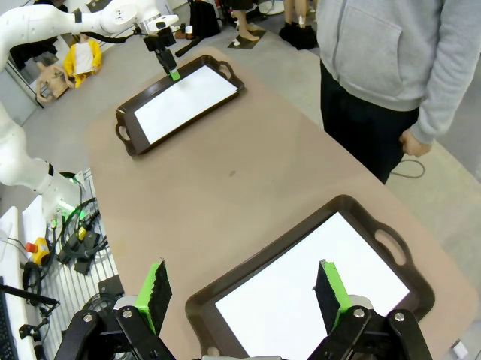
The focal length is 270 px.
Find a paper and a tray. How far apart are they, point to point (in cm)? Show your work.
Paper: pixel (203, 89), depth: about 81.2 cm
Tray: pixel (129, 131), depth: about 80.6 cm
Gap in the image plane: about 27.0 cm
Depth gap = 81.2 - 80.6 = 0.6 cm
Total distance = sqrt(gap in the image plane^2 + depth gap^2) = sqrt(27.0^2 + 0.6^2) = 27.0 cm
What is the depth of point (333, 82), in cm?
70.5
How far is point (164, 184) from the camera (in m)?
0.669
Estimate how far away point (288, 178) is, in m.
0.592
